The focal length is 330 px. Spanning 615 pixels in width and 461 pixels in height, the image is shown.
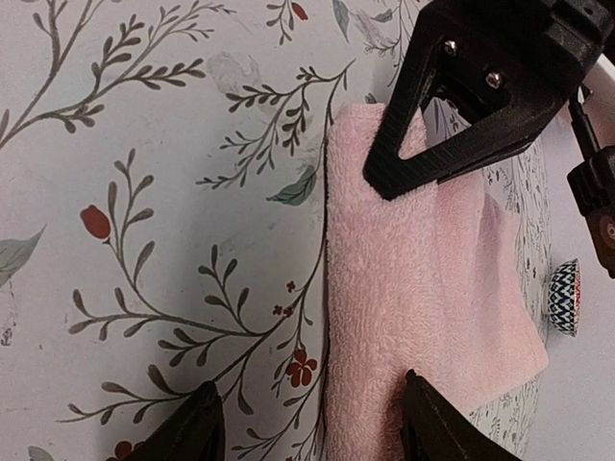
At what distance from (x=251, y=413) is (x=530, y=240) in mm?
403

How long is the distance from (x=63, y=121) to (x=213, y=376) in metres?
0.095

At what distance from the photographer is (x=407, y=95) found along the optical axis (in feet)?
0.381

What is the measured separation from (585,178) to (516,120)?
46mm

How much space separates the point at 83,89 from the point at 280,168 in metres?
0.077

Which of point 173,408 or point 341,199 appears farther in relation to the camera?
point 341,199

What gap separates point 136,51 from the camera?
9.0cm

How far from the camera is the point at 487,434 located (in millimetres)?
251

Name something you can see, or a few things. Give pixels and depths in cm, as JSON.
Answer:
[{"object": "pink towel", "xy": [423, 279], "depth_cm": 11.7}]

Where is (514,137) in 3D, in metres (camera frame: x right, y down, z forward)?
(0.075, -0.033, 0.100)

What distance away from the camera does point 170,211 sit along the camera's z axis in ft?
0.316

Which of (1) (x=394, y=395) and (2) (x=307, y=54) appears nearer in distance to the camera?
(1) (x=394, y=395)

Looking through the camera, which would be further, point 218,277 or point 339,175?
point 339,175

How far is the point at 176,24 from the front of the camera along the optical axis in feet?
0.325

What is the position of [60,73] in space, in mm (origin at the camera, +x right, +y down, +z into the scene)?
(-78, -48, 74)

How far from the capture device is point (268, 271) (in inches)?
4.60

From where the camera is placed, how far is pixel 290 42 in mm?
133

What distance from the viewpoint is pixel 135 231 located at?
0.292 ft
